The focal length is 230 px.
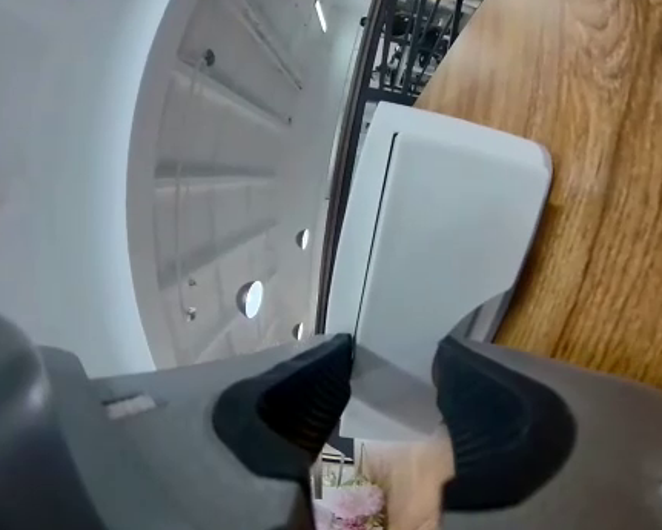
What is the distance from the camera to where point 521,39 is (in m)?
0.071

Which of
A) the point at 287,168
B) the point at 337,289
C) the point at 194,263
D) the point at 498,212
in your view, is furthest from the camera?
the point at 287,168

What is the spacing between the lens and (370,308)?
0.099 m

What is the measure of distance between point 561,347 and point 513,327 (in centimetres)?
3.0

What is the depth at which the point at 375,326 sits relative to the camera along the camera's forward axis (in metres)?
0.101

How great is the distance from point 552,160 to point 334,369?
13.1 centimetres

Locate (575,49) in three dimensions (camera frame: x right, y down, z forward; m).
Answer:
(0.101, -0.092, 0.037)

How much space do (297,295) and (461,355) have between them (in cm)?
672.8

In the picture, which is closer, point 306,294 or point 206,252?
point 206,252

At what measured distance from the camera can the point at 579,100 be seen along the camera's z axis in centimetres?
4.3

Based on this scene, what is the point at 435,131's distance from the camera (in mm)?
74

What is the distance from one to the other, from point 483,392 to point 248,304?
340.6 centimetres

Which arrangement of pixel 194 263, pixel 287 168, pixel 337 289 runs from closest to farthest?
pixel 337 289 → pixel 194 263 → pixel 287 168

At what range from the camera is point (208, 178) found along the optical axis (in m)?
3.655

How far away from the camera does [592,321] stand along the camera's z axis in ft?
0.151

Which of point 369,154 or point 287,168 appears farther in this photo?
point 287,168

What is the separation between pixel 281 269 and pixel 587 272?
635.2cm

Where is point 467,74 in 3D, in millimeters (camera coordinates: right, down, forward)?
(129, -192, 158)

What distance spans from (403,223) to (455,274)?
1.22 inches

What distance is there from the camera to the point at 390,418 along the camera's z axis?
0.122 m

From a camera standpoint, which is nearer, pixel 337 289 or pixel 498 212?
pixel 498 212

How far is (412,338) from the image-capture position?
10.0 cm

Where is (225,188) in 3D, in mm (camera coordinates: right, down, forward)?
(-2007, -1345, 4149)
